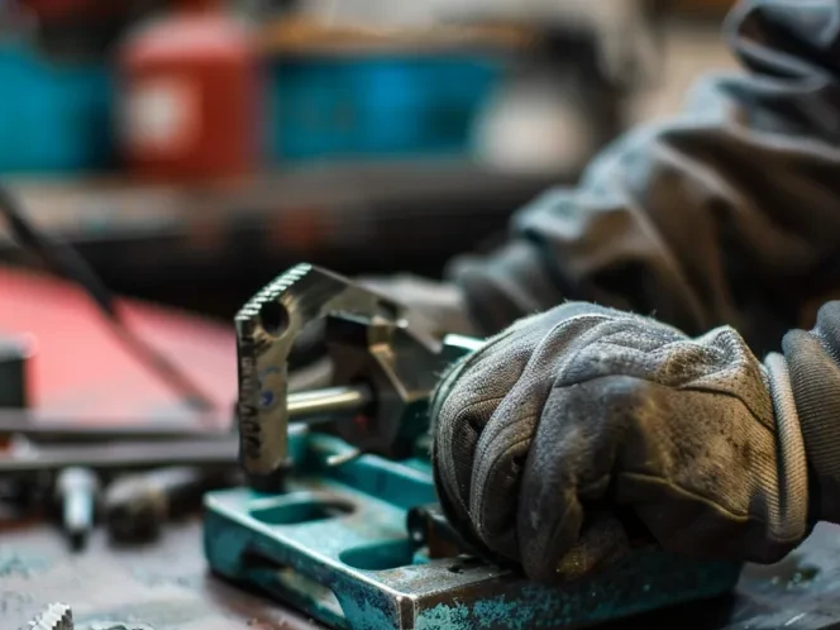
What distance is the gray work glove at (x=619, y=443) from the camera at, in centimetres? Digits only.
57.5
